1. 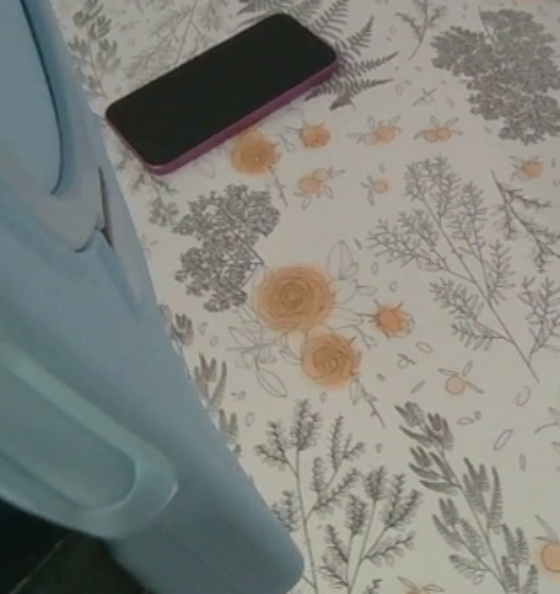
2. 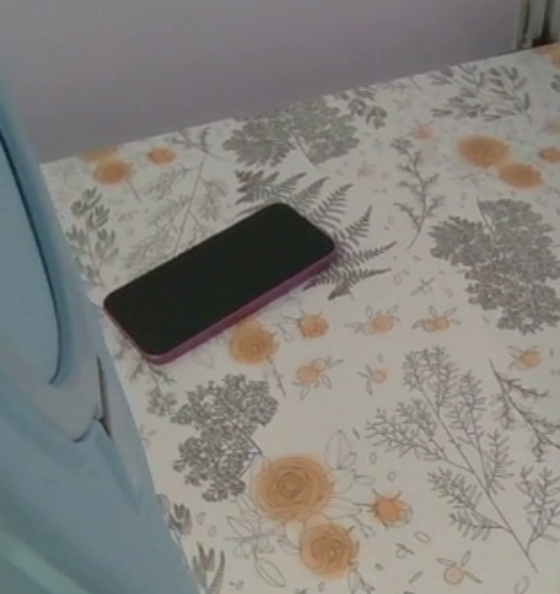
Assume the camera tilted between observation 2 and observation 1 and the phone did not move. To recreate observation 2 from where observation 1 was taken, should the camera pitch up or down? Up.
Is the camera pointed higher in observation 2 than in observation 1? Yes.
